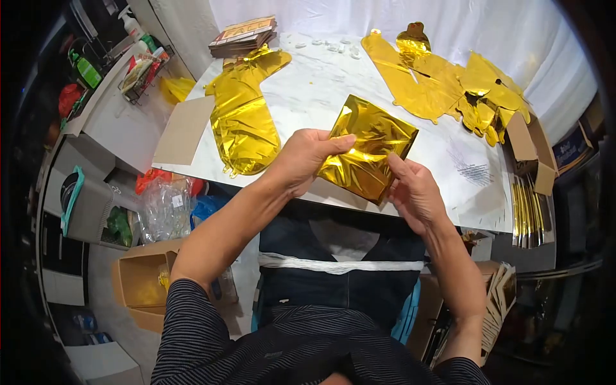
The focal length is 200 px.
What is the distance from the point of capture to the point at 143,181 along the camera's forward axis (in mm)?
754

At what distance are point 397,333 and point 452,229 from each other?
1.701 feet

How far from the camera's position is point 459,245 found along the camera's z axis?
235mm

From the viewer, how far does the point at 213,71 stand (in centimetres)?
51.9

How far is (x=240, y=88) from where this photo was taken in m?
0.462

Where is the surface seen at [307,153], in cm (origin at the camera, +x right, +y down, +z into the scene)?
(-0.5, -4.0, 24.5)

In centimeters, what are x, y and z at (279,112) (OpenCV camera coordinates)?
(-7.0, -16.5, 41.9)

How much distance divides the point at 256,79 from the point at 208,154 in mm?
248

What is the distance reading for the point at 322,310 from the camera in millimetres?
371

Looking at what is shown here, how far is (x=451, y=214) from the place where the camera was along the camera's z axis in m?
0.319

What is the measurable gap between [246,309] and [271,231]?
1.933 feet

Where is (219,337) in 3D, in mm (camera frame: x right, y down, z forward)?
(-115, 189, 172)

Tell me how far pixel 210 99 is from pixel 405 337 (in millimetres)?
971

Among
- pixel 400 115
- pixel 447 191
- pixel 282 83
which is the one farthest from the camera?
pixel 282 83

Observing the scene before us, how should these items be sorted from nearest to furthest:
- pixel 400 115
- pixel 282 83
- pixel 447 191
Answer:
1. pixel 447 191
2. pixel 400 115
3. pixel 282 83

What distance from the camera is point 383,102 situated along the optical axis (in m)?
0.414

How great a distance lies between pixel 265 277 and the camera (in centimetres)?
49.1

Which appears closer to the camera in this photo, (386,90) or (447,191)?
(447,191)

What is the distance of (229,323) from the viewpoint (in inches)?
27.89

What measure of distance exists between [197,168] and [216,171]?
5.7 centimetres

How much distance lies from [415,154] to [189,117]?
56.9cm
